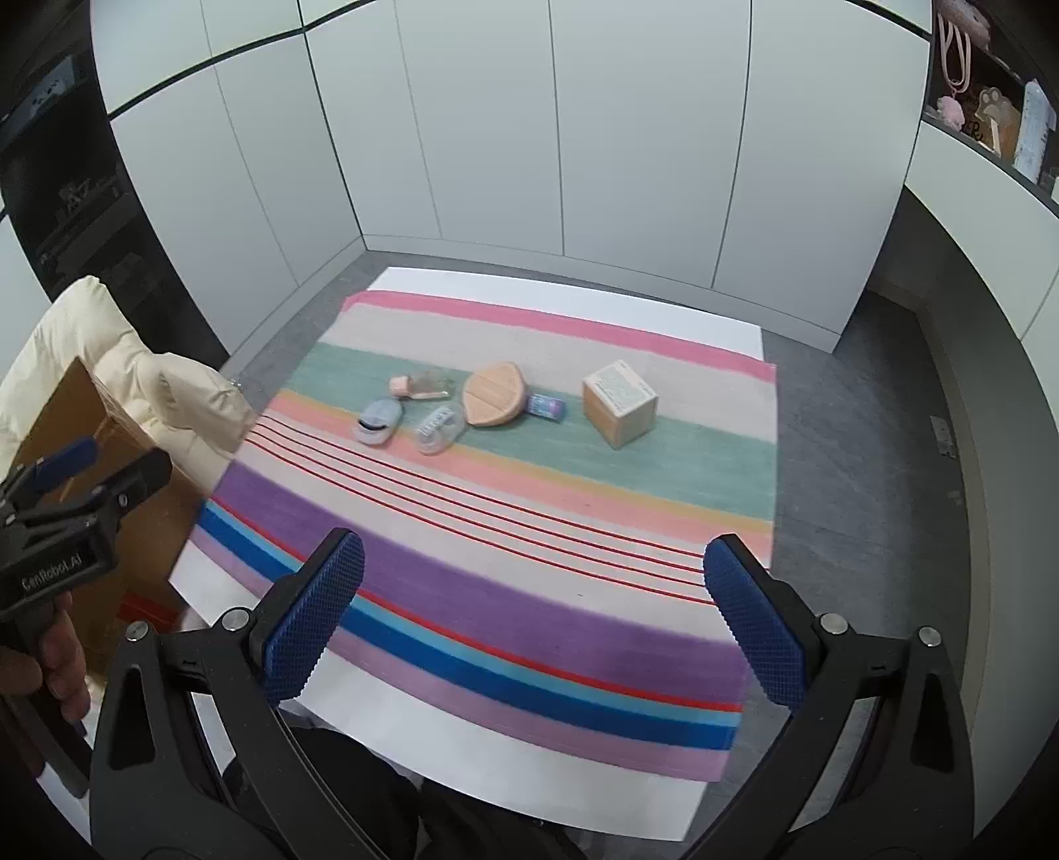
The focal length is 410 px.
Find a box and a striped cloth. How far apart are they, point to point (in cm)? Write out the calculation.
Box: pixel (619, 401), depth ≈ 32.4 cm
Striped cloth: pixel (535, 599), depth ≈ 28.5 cm
Gap in the image plane ≈ 16.4 cm
Depth gap = 32.4 - 28.5 = 3.9 cm
Distance = sqrt(gap in the image plane^2 + depth gap^2) = sqrt(16.4^2 + 3.9^2) = 16.9 cm
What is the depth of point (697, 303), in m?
1.132
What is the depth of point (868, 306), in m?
1.137
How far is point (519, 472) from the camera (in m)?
0.351
